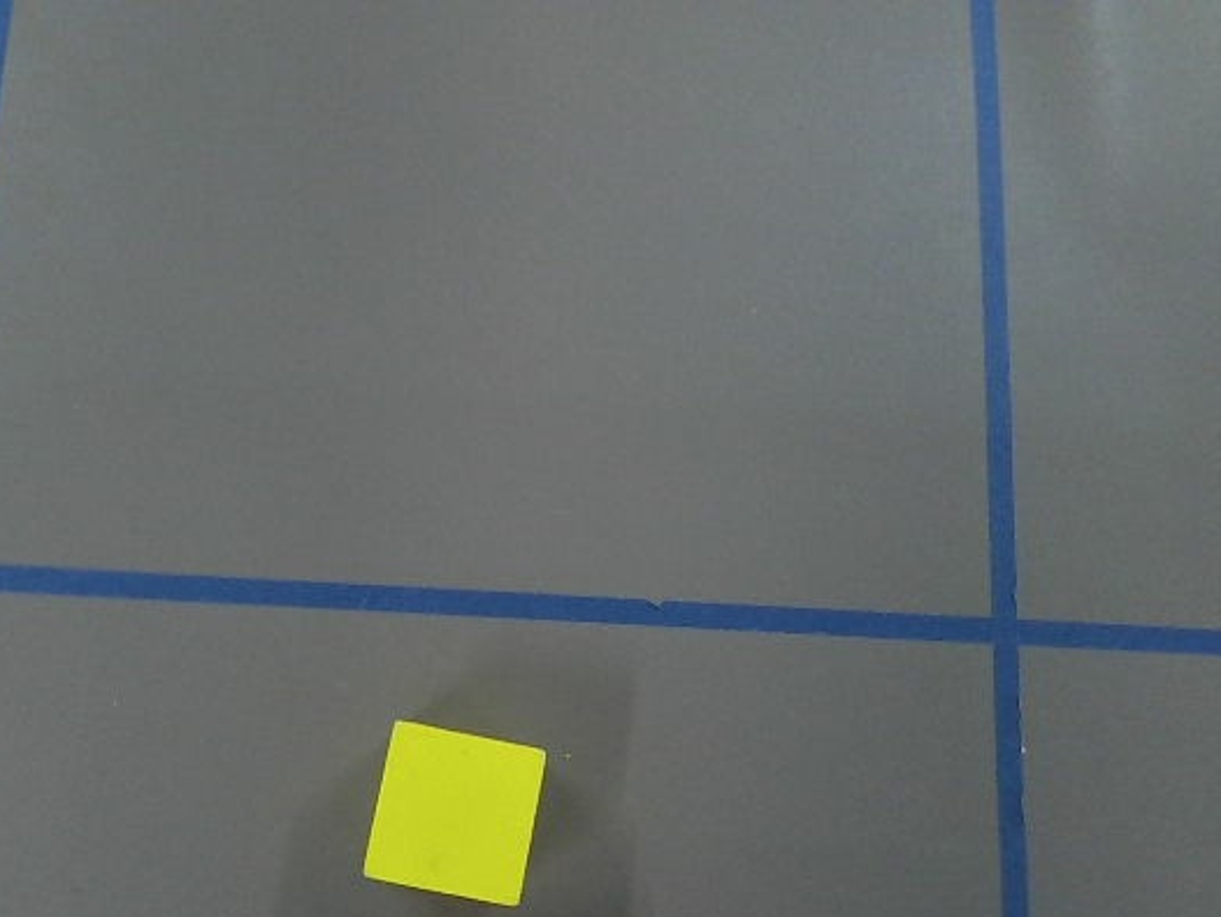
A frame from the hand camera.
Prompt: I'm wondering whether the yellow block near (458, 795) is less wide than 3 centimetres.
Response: no

